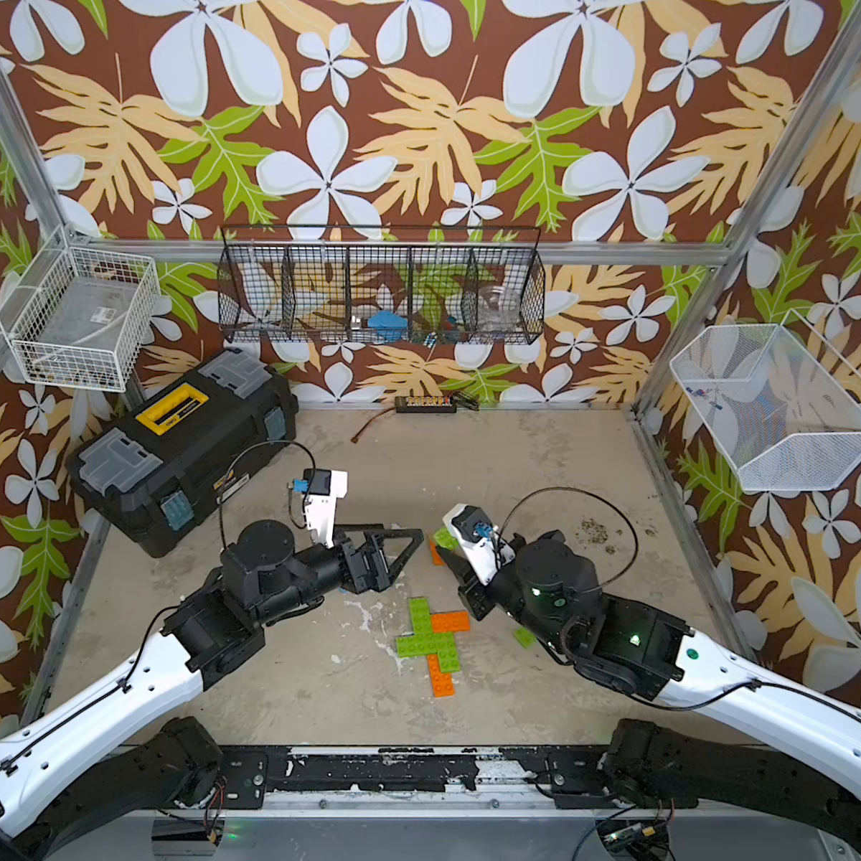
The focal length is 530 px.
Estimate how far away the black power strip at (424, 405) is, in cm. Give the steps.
True span ≈ 14.2 cm
Edges: (393, 405), (454, 405)
Apparent span = 454 − 393 = 61 px
Distance = focal length × true span ÷ apparent span = 530 × 14.2 ÷ 61 = 123.4 cm
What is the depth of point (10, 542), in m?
0.816
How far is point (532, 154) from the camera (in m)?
0.836
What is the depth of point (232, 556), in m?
0.506
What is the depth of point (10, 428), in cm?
81.1
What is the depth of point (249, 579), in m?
0.504
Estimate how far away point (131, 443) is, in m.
0.920
